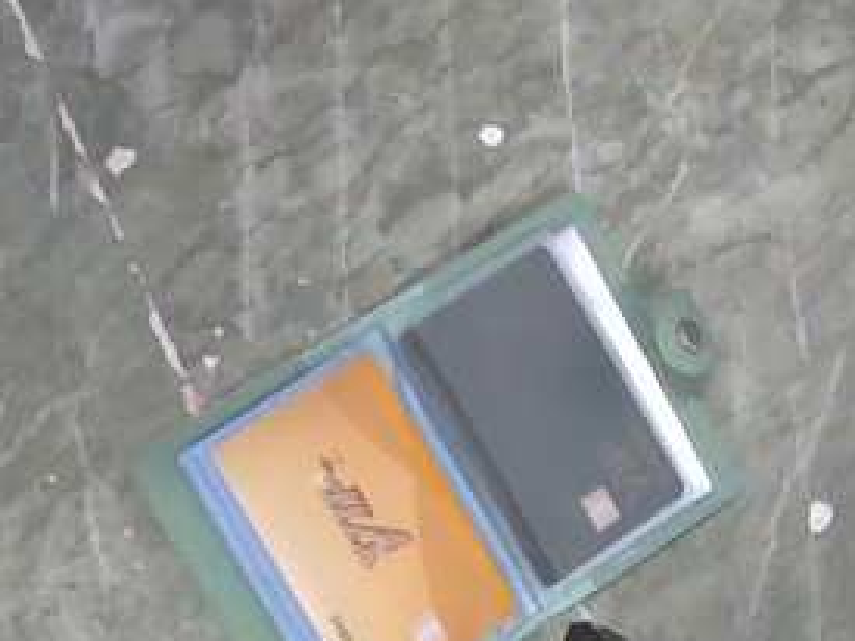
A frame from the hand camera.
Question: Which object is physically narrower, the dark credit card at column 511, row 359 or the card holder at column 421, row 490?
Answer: the dark credit card

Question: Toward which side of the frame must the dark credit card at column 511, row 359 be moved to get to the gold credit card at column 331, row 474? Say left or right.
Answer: left

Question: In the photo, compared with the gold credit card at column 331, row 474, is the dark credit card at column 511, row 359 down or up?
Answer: up

